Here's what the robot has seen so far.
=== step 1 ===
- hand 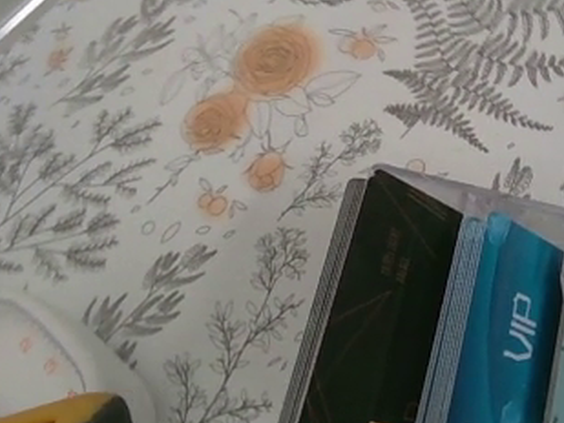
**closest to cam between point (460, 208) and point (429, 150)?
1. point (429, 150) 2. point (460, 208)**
2

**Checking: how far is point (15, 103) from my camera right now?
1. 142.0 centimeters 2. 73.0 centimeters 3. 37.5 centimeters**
3

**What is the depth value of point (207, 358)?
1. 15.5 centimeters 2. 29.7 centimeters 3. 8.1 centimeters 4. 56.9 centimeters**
2

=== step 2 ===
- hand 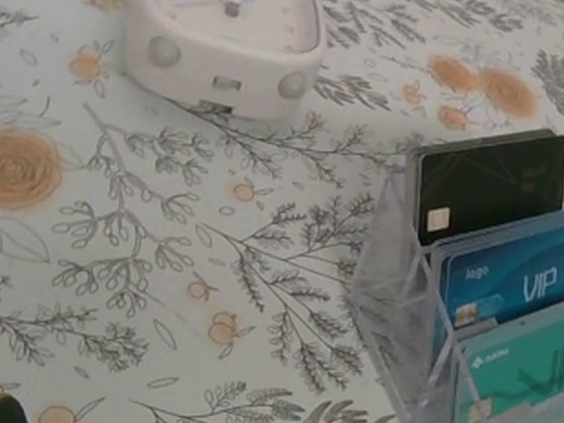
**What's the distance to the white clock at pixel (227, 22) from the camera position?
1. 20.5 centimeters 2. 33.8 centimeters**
2

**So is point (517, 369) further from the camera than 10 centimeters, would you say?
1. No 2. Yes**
2

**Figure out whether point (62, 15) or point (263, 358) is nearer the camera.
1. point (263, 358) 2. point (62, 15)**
1

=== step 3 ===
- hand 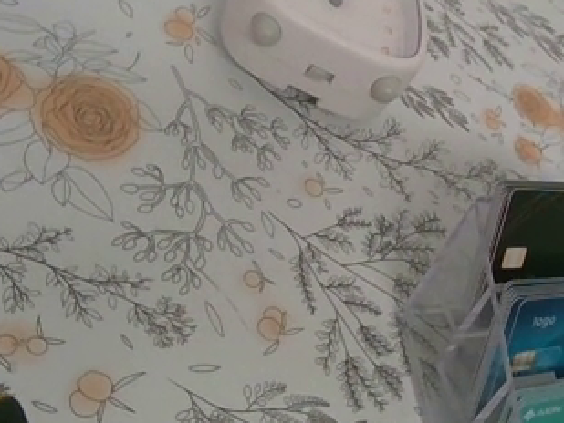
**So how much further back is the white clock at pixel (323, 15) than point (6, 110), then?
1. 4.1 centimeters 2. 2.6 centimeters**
1

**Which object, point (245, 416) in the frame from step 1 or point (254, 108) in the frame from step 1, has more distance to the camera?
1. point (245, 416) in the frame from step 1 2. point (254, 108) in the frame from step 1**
2

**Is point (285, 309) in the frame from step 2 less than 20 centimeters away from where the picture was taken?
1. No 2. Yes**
1

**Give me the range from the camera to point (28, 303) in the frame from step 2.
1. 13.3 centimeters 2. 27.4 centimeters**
2

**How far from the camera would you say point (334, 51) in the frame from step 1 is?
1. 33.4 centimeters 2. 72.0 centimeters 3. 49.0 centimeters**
1

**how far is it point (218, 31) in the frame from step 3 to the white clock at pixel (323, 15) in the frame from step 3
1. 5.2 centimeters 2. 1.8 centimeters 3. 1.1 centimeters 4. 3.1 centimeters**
1

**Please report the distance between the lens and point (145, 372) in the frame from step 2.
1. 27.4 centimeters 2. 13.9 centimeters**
1

